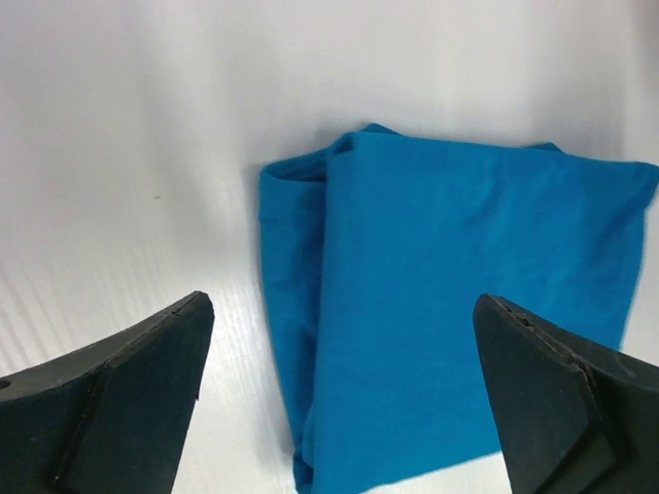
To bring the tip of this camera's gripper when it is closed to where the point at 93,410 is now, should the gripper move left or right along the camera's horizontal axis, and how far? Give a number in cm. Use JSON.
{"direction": "left", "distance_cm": 4.8}

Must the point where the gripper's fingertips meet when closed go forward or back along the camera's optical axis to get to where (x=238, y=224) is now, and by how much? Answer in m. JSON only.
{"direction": "forward", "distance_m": 0.080}

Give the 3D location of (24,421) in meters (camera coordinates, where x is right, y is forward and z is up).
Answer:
(-0.043, 0.064, -0.024)

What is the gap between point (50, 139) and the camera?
0.641 feet

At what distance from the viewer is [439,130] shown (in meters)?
0.261

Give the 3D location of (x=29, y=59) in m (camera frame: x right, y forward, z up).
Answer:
(-0.122, 0.188, 0.077)

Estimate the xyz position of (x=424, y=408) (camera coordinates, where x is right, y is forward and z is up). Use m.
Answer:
(0.058, 0.262, -0.097)

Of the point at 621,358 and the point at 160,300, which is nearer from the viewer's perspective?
the point at 621,358

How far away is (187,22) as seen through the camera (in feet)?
0.671

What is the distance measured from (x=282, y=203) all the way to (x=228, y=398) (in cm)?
11.2

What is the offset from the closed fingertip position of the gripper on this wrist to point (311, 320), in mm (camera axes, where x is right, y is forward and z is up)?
(-16, 90, -21)

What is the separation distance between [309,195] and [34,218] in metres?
0.121

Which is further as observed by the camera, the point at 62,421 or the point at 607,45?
the point at 607,45

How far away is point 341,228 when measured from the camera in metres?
0.217

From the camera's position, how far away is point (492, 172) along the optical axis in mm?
251

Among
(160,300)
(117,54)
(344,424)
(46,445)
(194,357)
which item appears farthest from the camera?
(344,424)

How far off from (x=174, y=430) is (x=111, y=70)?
15.8cm

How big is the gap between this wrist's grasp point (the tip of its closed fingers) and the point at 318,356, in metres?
0.091

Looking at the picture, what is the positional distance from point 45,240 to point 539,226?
27.2 cm

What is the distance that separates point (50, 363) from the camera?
91 millimetres

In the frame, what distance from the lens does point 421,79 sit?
0.251 metres

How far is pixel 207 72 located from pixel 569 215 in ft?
0.766

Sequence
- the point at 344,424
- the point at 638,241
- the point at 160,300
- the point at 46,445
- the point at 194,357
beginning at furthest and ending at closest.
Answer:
the point at 638,241
the point at 344,424
the point at 160,300
the point at 194,357
the point at 46,445

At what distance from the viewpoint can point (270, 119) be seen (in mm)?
225

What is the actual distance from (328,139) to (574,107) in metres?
0.183

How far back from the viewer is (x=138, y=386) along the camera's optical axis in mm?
98
